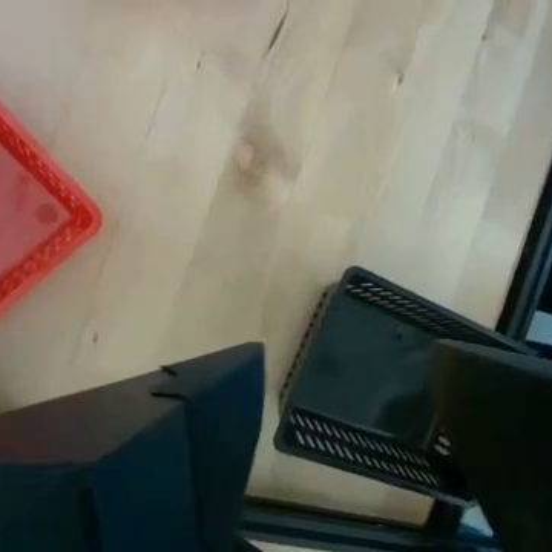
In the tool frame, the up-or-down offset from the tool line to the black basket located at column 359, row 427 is 178mm down.
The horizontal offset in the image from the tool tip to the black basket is 37mm to the right.
